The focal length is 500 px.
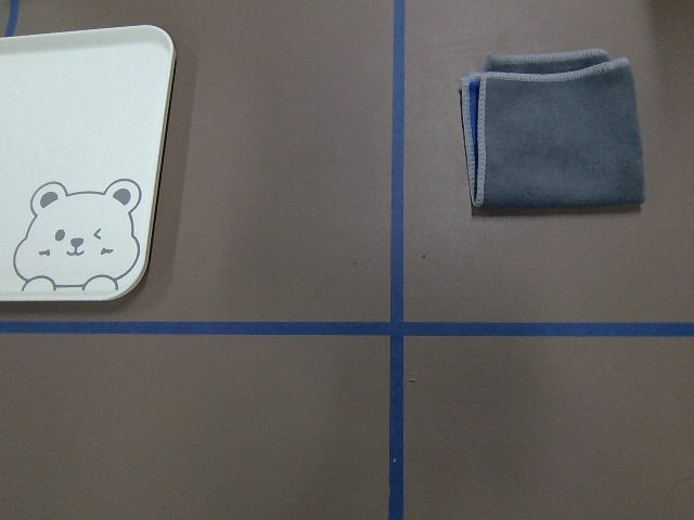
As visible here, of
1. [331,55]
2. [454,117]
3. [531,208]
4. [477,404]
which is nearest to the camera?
[477,404]

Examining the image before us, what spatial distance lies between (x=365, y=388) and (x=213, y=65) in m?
0.32

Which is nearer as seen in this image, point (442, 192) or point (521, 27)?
point (442, 192)

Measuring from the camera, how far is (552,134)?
39.3 centimetres

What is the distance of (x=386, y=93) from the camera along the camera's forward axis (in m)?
0.43

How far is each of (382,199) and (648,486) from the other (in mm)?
273

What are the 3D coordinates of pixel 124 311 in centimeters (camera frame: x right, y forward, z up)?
(-18.3, 41.0, -4.3)

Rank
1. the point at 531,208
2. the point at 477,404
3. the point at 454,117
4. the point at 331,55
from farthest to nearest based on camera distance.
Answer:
the point at 331,55 > the point at 454,117 > the point at 531,208 > the point at 477,404

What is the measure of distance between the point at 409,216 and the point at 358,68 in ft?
0.48

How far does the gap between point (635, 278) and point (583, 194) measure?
0.237ft

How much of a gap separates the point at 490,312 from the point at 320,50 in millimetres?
277

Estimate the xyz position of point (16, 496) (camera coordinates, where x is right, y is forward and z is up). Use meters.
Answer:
(-0.253, 0.380, -0.182)

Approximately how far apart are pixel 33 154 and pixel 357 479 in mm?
405

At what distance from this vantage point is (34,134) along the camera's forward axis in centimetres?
46.9

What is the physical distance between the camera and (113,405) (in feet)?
1.28

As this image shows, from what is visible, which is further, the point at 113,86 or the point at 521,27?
the point at 113,86

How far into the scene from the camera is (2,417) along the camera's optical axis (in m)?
0.40

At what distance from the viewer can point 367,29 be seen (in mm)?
455

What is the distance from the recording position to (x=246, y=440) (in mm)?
369

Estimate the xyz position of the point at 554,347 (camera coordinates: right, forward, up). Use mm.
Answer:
(148, 360, -64)

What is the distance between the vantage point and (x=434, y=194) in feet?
1.32

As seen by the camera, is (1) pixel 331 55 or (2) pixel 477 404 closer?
(2) pixel 477 404

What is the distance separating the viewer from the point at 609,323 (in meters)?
0.36
